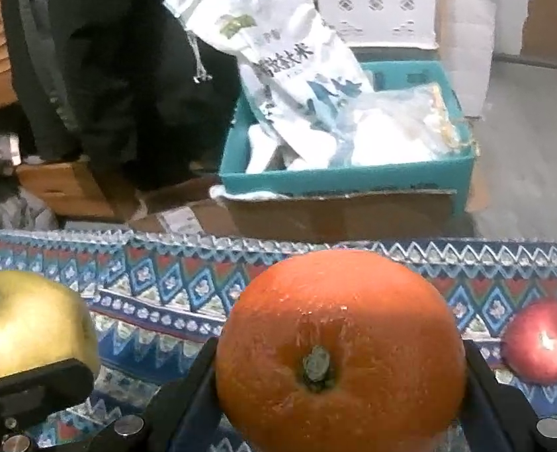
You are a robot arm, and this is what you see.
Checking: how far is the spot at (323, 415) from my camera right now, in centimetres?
approximately 7.4 centimetres
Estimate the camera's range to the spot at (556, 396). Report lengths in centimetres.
approximately 26.5 centimetres
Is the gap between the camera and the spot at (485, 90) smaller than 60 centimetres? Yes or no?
no
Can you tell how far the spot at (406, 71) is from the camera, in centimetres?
approximately 66.6 centimetres
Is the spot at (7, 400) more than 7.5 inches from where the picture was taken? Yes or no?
no
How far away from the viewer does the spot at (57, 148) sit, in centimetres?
approximately 74.4 centimetres
